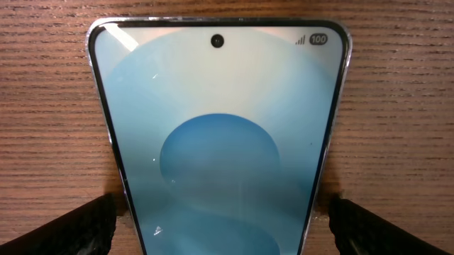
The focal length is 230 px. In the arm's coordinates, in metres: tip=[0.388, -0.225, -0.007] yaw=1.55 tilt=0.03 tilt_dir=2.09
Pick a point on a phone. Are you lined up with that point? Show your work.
Phone: pixel (220, 87)
Where the gripper would land: (225, 209)
Gap right in the picture ≈ -0.002 m
Gap up in the picture ≈ 0.053 m
Picture right, in the arm's axes = (cos(yaw), sin(yaw)) = (cos(1.55), sin(1.55)) = (0.021, 1.000)
Picture up, in the arm's axes = (-sin(yaw), cos(yaw)) = (-1.000, 0.021)
Move = gap right × picture right + gap up × picture up = -0.002 × (0.021, 1.000) + 0.053 × (-1.000, 0.021) = (-0.053, -0.001) m
New position = tip + move = (0.388, -0.225) + (-0.053, -0.001) = (0.335, -0.226) m
Length of the move = √((-0.053)² + (-0.001)²) = 0.053 m
Lined up (within 0.02 m)? 0.053 ≥ 0.02, so no
